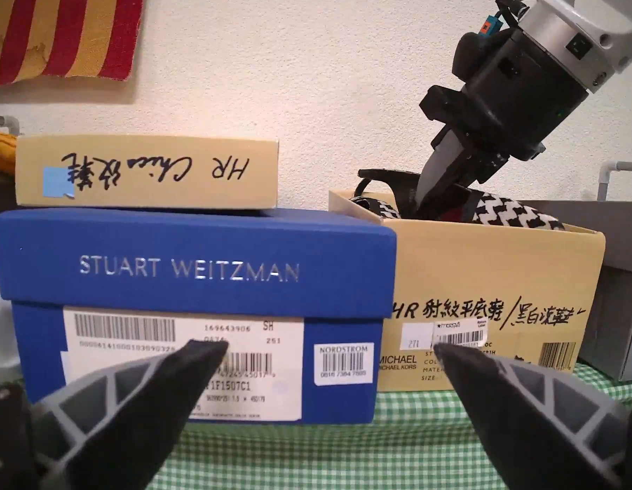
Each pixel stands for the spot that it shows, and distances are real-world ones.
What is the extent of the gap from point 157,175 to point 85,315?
3.26 inches

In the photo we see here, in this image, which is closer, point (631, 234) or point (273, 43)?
point (631, 234)

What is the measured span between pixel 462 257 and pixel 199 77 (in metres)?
0.42

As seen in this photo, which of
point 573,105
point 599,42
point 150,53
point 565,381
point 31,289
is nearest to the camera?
point 565,381

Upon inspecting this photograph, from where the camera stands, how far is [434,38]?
0.44 m

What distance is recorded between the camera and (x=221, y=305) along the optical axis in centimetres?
14.3

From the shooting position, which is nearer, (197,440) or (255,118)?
(197,440)

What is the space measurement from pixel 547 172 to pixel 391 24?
31.7cm

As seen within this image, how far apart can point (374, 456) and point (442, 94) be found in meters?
0.25

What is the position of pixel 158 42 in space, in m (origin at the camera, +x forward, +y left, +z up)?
(0.438, 0.214, 0.276)

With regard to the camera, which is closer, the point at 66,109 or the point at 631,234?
the point at 631,234

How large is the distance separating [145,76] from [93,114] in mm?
93

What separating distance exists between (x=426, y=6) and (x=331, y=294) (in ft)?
1.57

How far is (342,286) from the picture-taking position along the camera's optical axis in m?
0.14

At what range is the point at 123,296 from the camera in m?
0.14

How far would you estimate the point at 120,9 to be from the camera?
418 millimetres

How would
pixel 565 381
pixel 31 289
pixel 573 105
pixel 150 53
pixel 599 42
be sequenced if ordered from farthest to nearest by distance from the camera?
pixel 150 53
pixel 573 105
pixel 599 42
pixel 31 289
pixel 565 381

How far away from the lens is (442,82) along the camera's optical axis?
45.6cm

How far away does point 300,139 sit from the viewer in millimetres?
466

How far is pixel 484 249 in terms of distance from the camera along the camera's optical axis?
18.2 cm

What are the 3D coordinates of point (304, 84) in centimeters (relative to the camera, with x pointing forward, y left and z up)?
(45.3, 1.7, 21.6)

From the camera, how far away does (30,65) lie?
42.3 cm

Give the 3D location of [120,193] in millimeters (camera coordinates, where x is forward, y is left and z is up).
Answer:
(184, 108, 29)
